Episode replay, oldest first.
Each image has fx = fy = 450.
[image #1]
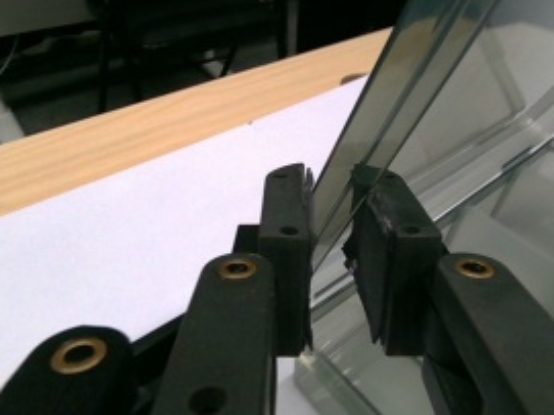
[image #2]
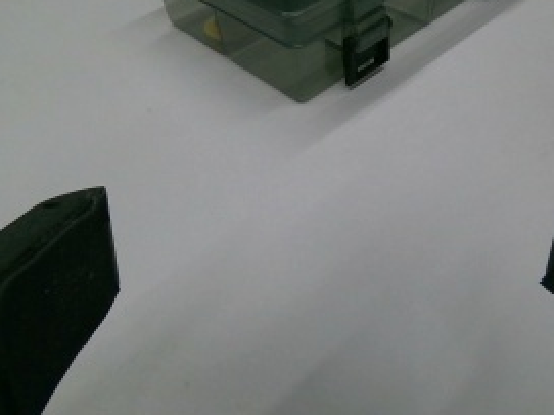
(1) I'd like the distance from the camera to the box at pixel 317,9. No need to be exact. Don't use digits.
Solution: Eighteen centimetres
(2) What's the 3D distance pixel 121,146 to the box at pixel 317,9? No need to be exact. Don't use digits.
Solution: Eleven centimetres
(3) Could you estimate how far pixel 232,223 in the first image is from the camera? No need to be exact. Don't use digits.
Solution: Twenty-four centimetres
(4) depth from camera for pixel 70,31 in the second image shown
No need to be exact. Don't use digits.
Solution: Twenty-nine centimetres
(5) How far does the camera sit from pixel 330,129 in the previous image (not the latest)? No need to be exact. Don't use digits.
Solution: Thirty-one centimetres
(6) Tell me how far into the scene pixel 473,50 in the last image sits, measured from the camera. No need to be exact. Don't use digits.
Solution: Twenty-three centimetres
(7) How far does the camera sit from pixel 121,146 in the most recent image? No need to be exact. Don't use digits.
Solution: Twenty-one centimetres
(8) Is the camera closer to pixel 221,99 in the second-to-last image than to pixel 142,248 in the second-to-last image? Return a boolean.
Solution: False
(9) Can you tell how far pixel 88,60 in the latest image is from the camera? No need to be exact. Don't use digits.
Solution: Twenty-seven centimetres
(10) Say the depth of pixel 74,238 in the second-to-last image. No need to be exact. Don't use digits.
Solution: Twenty-three centimetres
